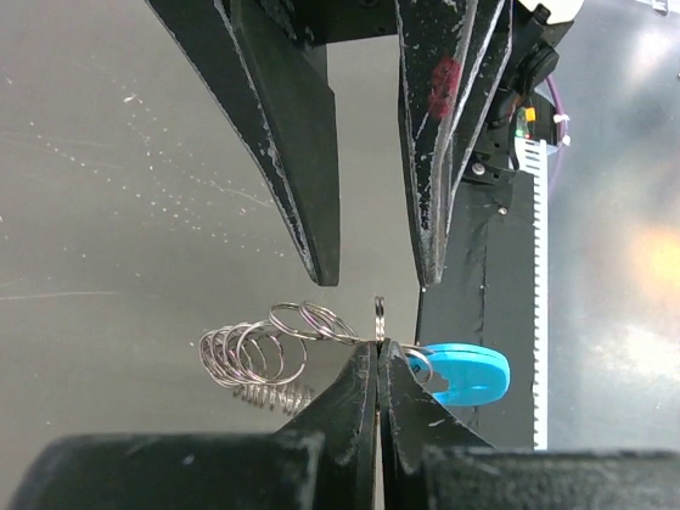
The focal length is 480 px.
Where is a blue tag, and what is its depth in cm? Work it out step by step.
Pixel: (476, 371)
Opposite edges: (440, 374), (509, 374)
Apparent size = 509 − 440 = 69 px
True size ≈ 2.8 cm
Distance from the camera = focal length × true size ÷ apparent size = 480 × 2.8 ÷ 69 = 19.5 cm
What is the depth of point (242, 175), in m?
0.460
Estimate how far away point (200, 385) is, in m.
0.391
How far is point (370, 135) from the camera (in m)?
0.503
